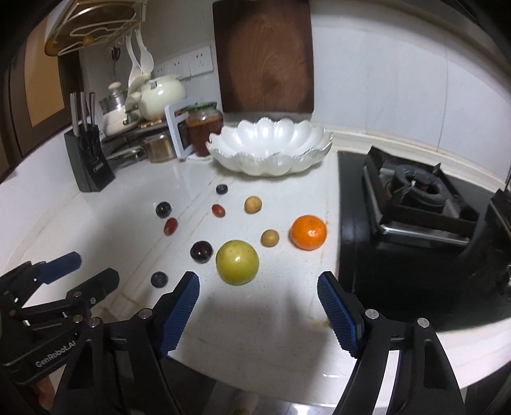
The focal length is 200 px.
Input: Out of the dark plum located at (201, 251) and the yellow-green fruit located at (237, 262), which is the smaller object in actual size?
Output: The dark plum
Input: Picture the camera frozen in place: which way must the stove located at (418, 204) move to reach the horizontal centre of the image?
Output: Left
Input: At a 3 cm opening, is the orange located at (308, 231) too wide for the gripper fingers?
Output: Yes
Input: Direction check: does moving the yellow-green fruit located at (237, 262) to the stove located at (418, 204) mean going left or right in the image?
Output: Right
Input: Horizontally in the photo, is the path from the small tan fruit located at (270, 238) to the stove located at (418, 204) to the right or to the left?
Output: Right
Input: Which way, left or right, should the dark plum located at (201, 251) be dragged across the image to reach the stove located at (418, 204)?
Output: Right
